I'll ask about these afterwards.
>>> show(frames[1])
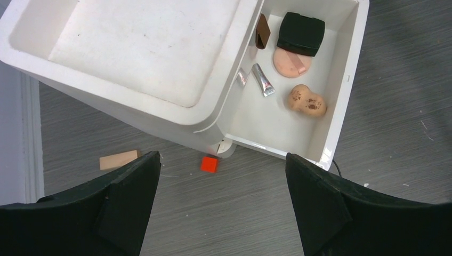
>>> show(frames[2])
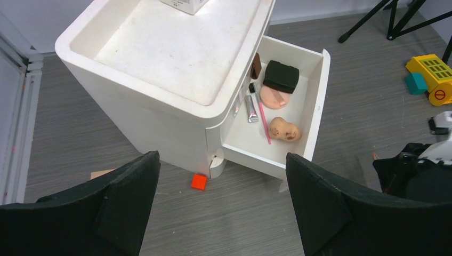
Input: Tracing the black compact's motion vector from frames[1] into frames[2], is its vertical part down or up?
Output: down
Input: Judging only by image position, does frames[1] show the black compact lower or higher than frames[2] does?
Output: higher
